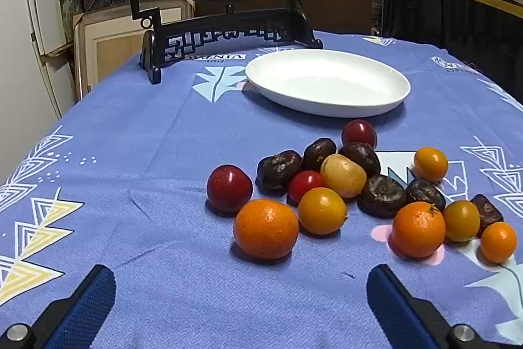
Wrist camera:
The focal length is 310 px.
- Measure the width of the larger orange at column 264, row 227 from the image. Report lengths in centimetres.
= 4.4
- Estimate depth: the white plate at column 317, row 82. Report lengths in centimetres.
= 48.2
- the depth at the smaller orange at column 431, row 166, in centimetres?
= 26.9
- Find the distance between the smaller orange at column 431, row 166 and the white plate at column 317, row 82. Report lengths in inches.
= 10.6
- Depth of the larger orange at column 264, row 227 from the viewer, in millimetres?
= 201
